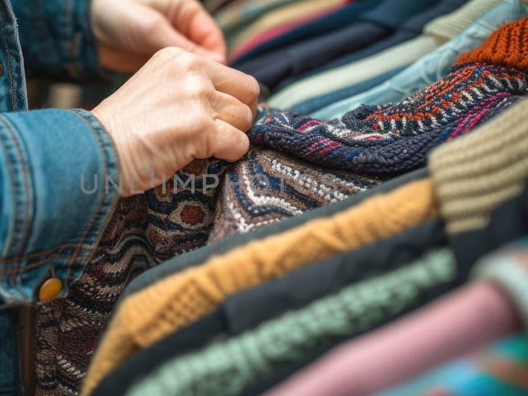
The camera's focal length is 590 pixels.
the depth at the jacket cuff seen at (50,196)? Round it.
38 centimetres
